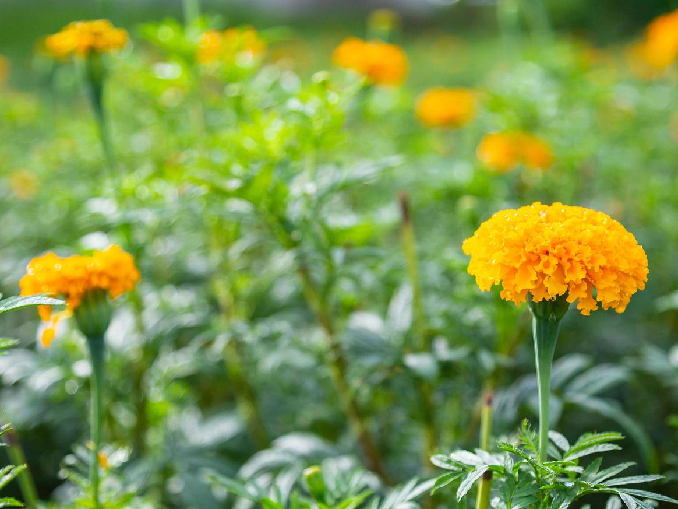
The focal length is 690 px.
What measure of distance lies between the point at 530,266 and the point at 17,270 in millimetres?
1736

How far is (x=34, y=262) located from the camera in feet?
3.71

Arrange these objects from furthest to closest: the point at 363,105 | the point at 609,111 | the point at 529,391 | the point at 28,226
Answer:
1. the point at 609,111
2. the point at 28,226
3. the point at 363,105
4. the point at 529,391

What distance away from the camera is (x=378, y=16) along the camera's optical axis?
208cm

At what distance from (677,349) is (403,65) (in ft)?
3.60

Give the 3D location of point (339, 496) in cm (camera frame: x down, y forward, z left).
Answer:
(39, 110, 0)

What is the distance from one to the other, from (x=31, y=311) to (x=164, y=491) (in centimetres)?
105

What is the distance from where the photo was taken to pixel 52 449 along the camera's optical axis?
2101mm

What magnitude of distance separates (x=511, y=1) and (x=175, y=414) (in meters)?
1.95

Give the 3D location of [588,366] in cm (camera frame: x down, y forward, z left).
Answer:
(33, 201, -74)

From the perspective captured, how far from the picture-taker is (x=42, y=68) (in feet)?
8.43

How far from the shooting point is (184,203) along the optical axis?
1.45 metres

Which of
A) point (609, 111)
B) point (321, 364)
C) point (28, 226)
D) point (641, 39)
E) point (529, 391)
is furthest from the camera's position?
point (641, 39)

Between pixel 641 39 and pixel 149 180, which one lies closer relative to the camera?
pixel 149 180

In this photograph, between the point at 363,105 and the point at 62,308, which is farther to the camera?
the point at 363,105

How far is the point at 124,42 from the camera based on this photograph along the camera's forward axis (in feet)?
5.26

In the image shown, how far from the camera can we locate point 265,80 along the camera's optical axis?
66.9 inches

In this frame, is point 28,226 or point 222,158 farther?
point 28,226

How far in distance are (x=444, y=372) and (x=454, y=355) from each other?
127mm

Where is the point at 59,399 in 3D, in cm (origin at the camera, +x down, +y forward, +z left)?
(36, 174, 69)

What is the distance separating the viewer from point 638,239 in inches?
77.4

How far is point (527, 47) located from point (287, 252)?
2.08 m

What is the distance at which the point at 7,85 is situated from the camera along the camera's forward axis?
6.78 meters
